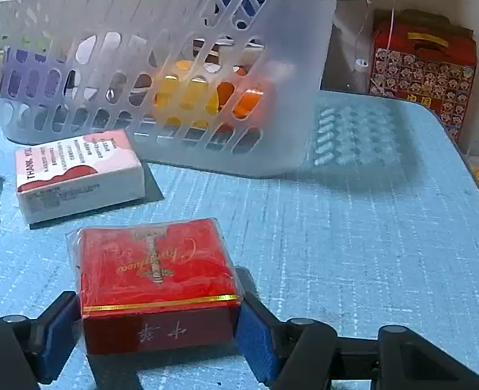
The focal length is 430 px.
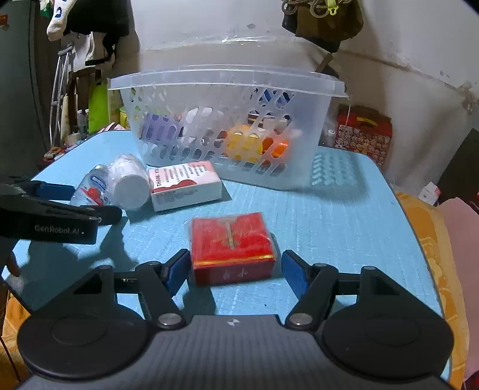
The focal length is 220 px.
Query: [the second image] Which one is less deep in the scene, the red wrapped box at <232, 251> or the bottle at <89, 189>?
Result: Going with the red wrapped box.
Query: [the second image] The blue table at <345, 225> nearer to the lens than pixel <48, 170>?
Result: Yes.
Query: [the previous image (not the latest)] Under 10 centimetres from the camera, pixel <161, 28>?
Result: No.
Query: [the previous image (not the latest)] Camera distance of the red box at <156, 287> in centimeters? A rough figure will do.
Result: 13 centimetres or so.
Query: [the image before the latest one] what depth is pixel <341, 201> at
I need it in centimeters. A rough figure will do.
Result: Pixel <341, 201> sits about 25 centimetres away.
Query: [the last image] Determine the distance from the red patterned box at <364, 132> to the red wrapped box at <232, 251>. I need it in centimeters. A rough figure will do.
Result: Roughly 95 centimetres.
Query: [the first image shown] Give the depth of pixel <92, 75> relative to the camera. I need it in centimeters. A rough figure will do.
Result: About 24 centimetres from the camera.
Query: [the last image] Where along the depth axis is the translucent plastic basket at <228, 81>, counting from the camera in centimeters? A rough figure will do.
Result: About 18 centimetres.
